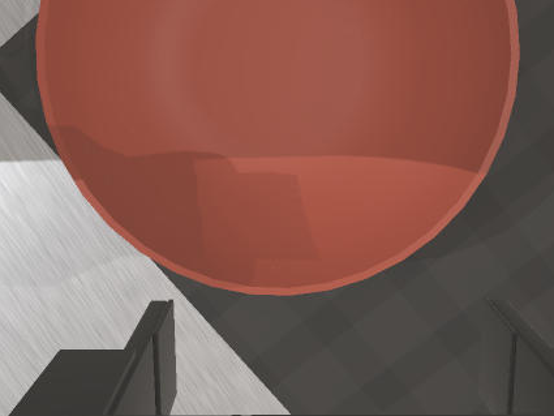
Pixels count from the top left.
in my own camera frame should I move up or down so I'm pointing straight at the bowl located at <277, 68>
Up.
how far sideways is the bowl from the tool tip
Left: 13 millimeters.
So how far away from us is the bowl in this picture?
273 millimeters.
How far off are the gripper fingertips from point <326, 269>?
100 millimeters.
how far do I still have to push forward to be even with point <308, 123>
128 millimeters.
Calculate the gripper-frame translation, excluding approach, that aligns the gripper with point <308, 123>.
Left: 0 millimeters and up: 41 millimeters.
